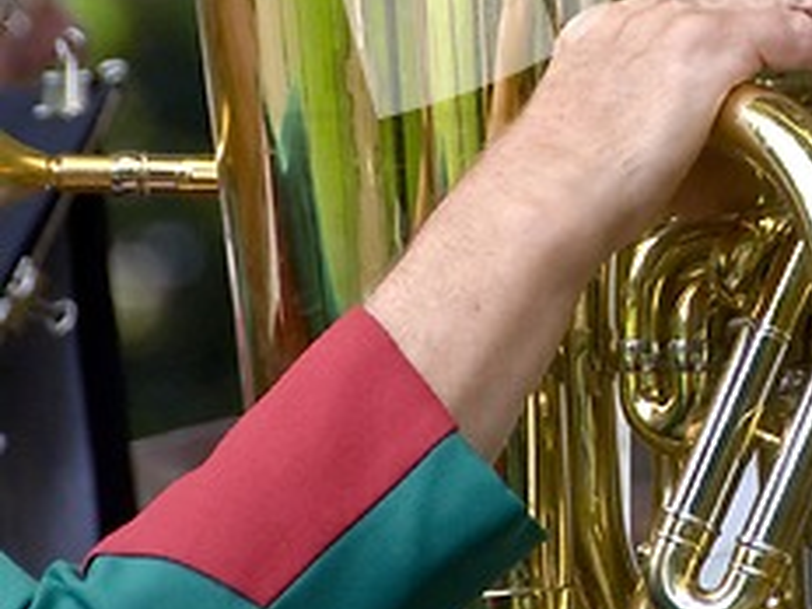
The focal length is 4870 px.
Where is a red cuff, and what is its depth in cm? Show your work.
Position in the image: (295, 467)
Edges: (96, 554), (414, 369)
Span in the image = √((414 − 96)² + (554 − 369)²) = 368 px
Real span ≈ 15.1 cm
Depth = focal length × real span ÷ span in the image = 4870 × 15.1 ÷ 368 = 199.8 cm
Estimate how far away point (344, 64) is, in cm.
219.4
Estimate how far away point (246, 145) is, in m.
2.22
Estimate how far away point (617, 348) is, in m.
2.20
